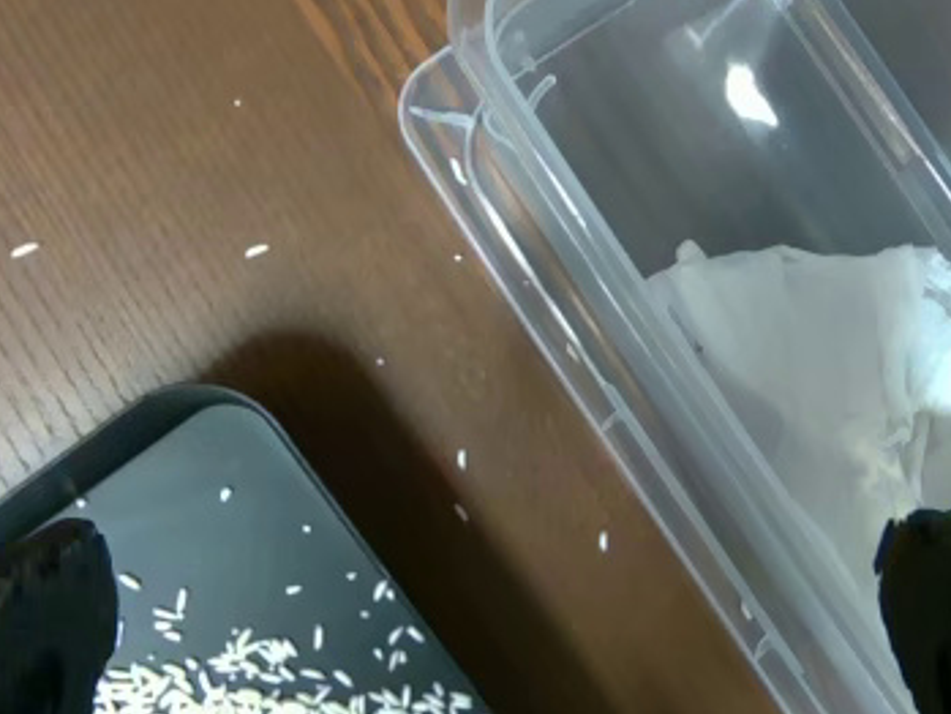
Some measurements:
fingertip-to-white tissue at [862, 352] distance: 0.190 metres
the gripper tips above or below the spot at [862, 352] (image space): below
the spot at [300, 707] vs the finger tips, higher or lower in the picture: lower
